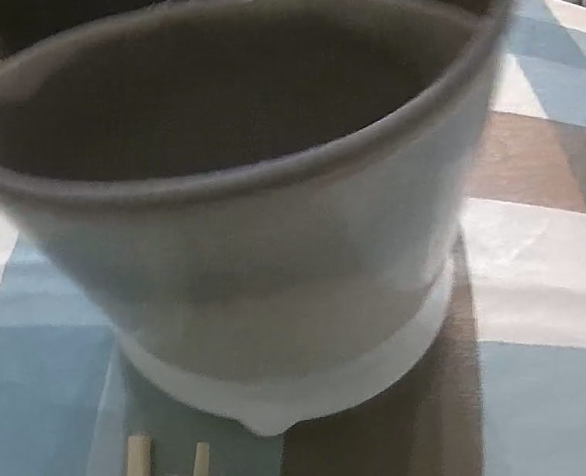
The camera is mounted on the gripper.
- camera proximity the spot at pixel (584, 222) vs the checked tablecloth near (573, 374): The checked tablecloth near (573, 374).
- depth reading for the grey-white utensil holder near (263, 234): 6.4 cm.
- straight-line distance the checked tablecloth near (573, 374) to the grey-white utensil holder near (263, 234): 13.7 cm.
